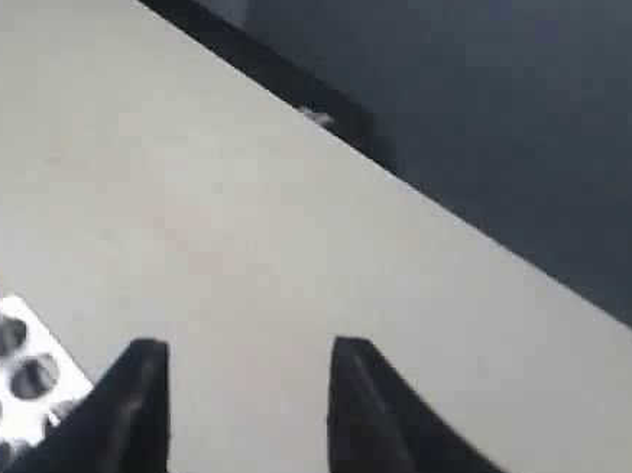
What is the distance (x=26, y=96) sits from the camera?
1.864 ft

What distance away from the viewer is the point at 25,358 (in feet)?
0.966

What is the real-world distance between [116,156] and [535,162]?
483 millimetres

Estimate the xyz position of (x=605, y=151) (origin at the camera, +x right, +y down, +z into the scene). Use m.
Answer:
(0.288, -0.086, 0.742)

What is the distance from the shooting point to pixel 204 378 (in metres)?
0.400

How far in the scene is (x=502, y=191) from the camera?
0.862 m

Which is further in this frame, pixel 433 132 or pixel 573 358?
pixel 433 132

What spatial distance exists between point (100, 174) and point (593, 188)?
20.22 inches

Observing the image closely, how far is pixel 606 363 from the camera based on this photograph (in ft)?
1.491

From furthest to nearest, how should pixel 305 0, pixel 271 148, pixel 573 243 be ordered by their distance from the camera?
pixel 305 0 > pixel 573 243 > pixel 271 148

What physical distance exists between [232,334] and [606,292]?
0.528 m

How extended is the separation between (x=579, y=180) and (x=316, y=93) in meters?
0.389

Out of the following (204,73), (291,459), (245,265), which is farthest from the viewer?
(204,73)

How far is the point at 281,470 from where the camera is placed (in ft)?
1.208

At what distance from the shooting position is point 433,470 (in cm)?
8.1

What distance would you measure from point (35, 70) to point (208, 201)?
224mm

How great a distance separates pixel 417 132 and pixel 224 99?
1.255 feet

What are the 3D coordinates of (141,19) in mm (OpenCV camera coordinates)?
(-174, -216, 689)

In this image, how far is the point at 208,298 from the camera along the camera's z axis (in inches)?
17.42

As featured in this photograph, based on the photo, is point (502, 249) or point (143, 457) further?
point (502, 249)

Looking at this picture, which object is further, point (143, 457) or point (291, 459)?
point (291, 459)

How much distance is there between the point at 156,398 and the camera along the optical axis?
101 millimetres

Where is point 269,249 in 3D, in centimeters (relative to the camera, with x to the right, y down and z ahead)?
(-3.1, 0.9, 48.2)
